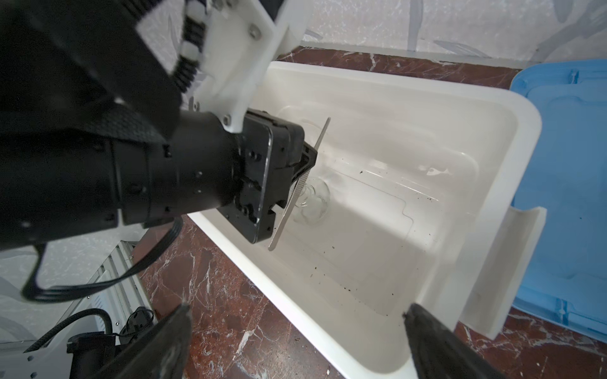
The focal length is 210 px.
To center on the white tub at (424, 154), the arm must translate right.
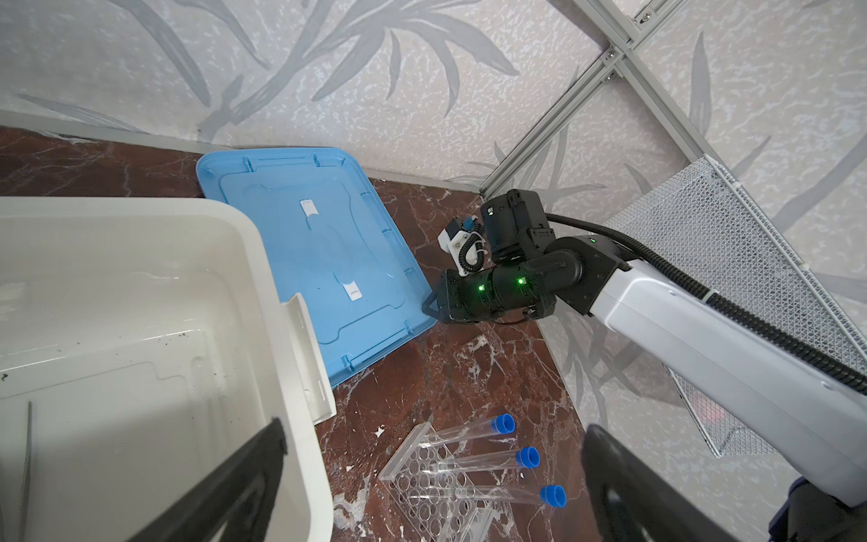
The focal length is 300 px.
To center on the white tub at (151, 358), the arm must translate left.
